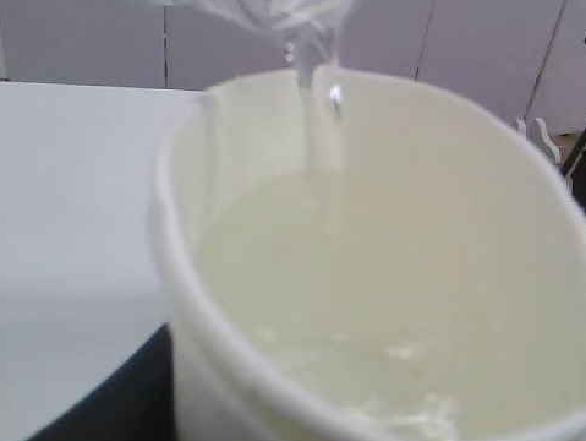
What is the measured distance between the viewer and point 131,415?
0.085m

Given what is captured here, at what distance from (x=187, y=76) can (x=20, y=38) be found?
39.0 centimetres

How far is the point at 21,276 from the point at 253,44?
133.6 cm

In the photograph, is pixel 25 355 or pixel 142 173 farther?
pixel 142 173

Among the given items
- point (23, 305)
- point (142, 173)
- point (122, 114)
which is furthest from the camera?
point (122, 114)

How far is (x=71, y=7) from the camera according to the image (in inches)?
54.76

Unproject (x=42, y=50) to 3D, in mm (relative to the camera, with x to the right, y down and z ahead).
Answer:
(-587, -398, 1430)

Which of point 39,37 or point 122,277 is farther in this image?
point 39,37

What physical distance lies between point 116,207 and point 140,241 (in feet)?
0.123

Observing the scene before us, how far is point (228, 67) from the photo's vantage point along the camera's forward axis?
5.163 ft

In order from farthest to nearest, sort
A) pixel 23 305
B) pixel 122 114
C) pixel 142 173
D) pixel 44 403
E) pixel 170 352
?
pixel 122 114
pixel 142 173
pixel 23 305
pixel 44 403
pixel 170 352

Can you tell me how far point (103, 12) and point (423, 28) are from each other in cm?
85.3

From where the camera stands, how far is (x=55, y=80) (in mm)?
1477

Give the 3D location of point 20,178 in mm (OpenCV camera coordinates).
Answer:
(-170, -26, 382)

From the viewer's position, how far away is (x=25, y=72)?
145.0 cm

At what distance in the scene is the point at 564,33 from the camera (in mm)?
1803

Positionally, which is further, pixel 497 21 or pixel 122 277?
pixel 497 21

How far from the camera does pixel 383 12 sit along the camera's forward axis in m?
1.618

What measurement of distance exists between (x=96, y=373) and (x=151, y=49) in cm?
134.5

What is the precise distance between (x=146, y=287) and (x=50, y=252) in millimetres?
58

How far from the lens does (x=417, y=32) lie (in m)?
1.679

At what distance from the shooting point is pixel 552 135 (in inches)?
80.09

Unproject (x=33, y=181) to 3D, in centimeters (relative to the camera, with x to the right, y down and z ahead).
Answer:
(-16.1, -2.4, 38.0)
